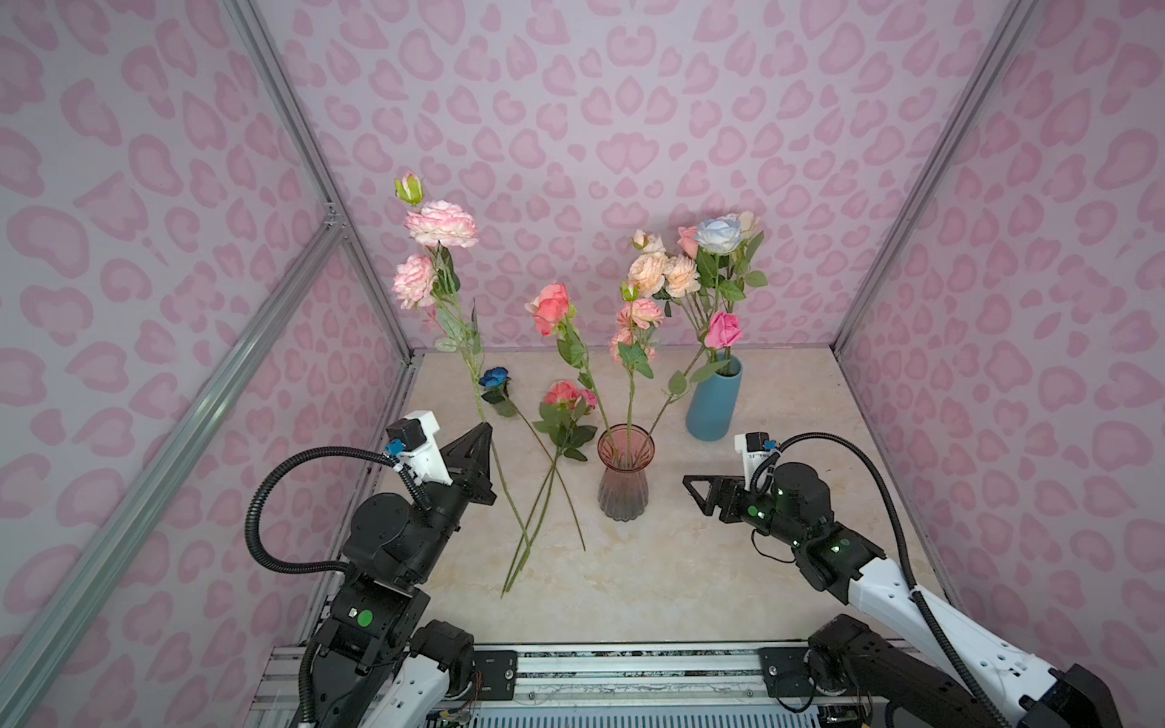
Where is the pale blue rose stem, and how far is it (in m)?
(719, 236), 0.731 m
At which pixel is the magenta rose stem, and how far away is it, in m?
(722, 330), 0.649 m
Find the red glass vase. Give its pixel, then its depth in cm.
(626, 450), 82.8 cm
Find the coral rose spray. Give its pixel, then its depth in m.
(634, 349), 0.699 m
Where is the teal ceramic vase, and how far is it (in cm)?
(712, 406), 100.7 cm
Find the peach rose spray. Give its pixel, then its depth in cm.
(654, 270), 73.3 cm
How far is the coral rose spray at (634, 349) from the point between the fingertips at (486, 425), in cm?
24.8
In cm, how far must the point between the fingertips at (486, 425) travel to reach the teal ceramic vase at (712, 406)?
55.5
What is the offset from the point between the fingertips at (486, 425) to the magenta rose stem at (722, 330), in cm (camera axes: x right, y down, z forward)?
33.2, -13.4, 1.8
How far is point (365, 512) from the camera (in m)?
0.46
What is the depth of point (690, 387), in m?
0.72
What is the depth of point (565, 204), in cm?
96.6
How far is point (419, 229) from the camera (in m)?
0.49
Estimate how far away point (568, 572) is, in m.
0.86
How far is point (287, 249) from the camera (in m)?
0.83
